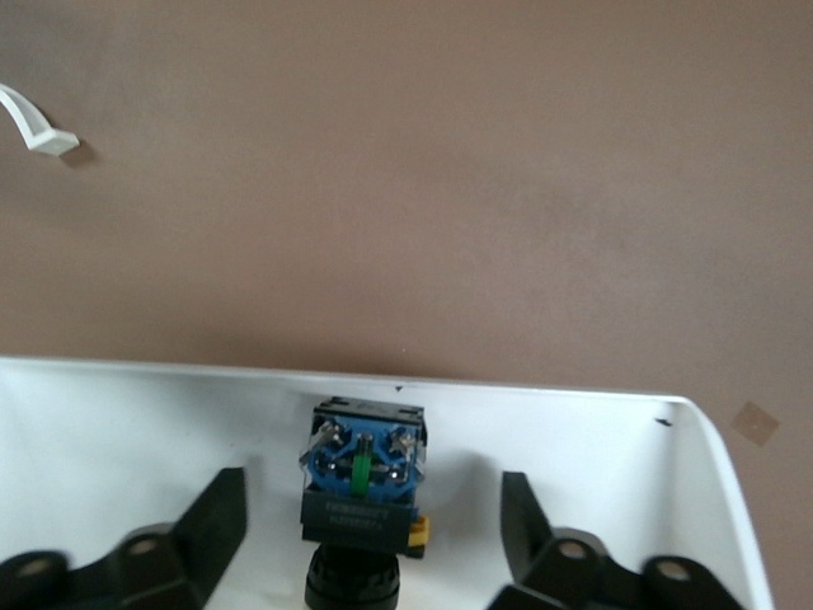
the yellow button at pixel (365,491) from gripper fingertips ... 1.8 centimetres
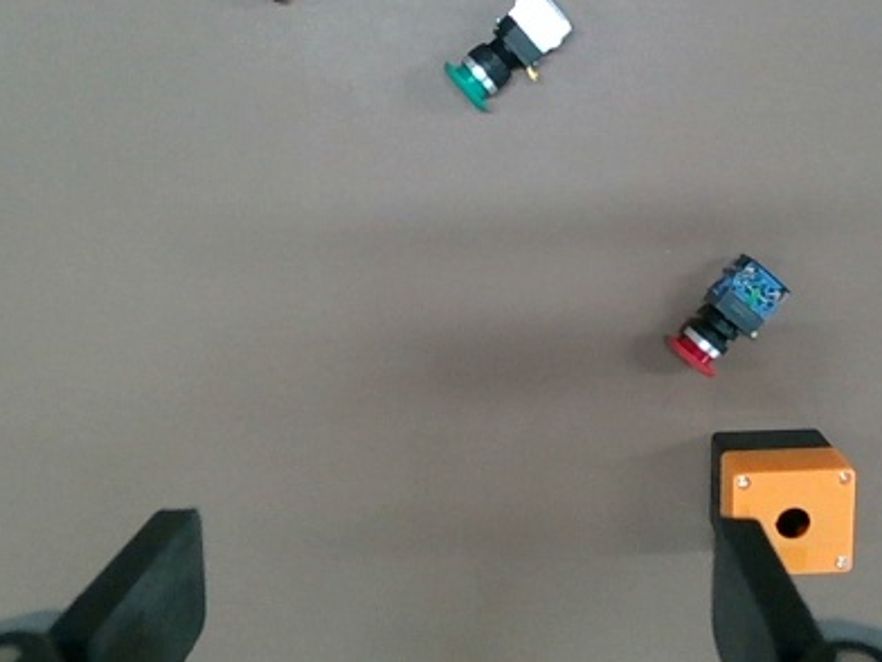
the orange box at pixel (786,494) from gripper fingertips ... 43.2 centimetres
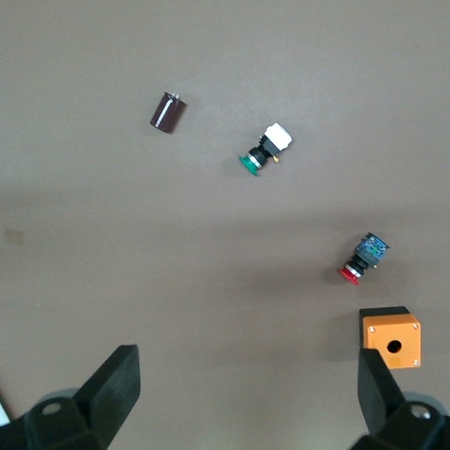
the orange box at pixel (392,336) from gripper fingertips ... 43.6 centimetres
